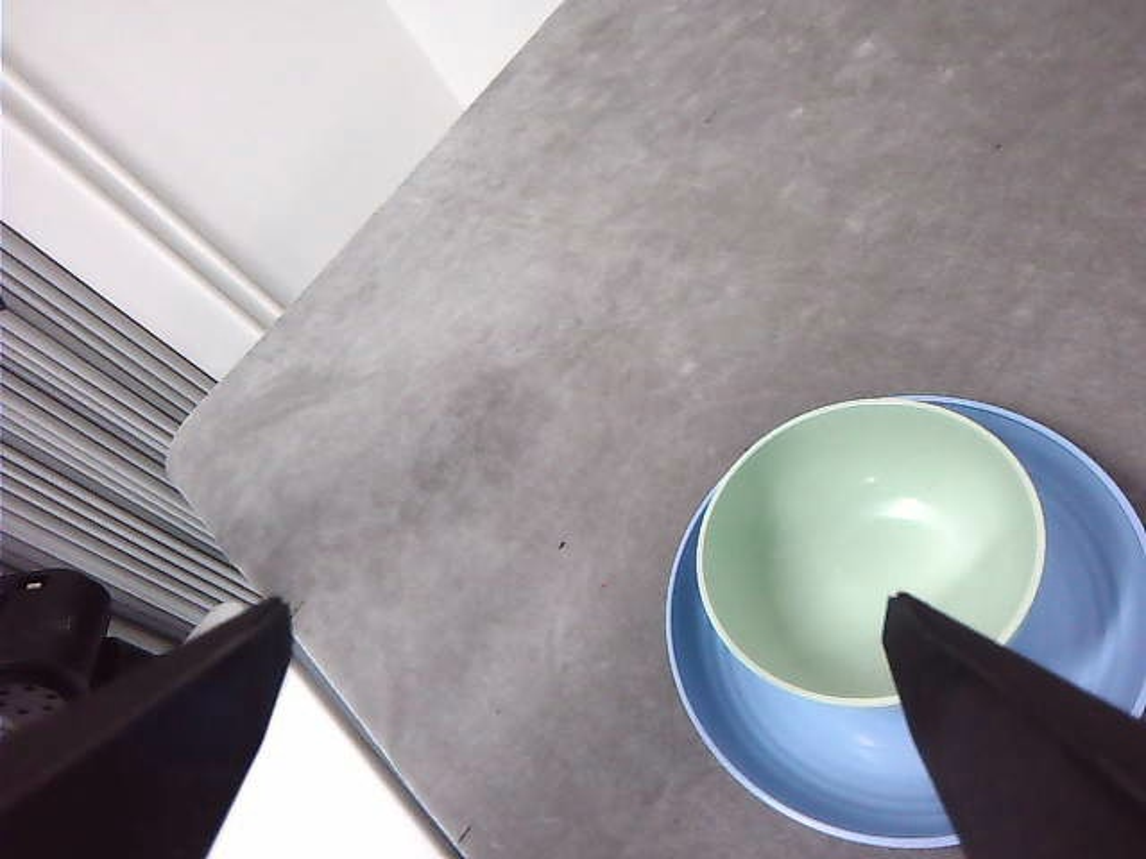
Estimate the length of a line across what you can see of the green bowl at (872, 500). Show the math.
Actual size ~ 13.3 cm
Opposite edges: (719, 631), (1018, 462)
Size in the image = sqrt((1018 - 719)**2 + (631 - 462)**2) = 343 px
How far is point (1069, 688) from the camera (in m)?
0.09
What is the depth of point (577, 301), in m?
0.58
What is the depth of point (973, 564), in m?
0.34
